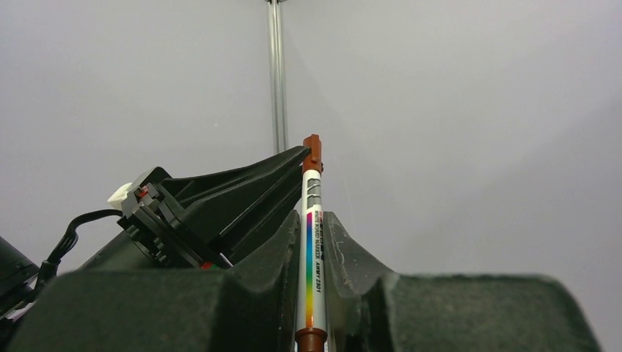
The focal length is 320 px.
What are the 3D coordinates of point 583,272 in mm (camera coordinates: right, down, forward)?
(493, 170, 573)

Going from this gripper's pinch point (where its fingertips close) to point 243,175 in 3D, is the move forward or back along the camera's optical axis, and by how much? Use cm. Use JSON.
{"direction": "forward", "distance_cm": 4.5}

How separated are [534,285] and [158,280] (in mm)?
40

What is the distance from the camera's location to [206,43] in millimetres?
762

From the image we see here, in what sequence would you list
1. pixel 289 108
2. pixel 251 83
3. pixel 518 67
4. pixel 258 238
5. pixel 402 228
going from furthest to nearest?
1. pixel 289 108
2. pixel 251 83
3. pixel 402 228
4. pixel 518 67
5. pixel 258 238

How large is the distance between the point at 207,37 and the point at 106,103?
0.982ft

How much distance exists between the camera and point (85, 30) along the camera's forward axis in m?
0.579

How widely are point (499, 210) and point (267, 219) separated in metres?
0.611

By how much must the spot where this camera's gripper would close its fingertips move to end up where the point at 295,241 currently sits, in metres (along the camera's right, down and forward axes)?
(-0.006, 0.003, -0.040)

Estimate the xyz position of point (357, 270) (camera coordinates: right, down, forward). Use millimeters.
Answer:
(11, 23, 80)

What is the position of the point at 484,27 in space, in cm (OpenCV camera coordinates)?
(34.1, -30.4, 62.8)

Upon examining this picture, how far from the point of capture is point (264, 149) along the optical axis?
88.2 centimetres

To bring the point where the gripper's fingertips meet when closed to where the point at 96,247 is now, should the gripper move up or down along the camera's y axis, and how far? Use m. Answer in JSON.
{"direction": "down", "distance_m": 0.100}

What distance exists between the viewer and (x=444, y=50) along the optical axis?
67.4cm

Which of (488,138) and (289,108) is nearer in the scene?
(488,138)

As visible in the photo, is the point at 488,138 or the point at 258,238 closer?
the point at 258,238

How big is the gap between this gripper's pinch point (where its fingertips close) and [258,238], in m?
0.048

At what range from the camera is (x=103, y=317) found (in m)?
0.031

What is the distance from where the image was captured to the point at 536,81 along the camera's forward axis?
588 millimetres

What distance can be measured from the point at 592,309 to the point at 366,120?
0.579m

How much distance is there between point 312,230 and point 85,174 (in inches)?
22.34

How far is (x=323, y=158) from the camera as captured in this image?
2.846 feet

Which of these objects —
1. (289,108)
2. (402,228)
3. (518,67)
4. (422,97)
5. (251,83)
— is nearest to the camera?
(518,67)

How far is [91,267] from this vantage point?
0.180 meters

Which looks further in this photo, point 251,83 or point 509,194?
point 251,83

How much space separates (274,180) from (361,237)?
0.675 metres

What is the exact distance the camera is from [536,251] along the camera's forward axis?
61.1cm
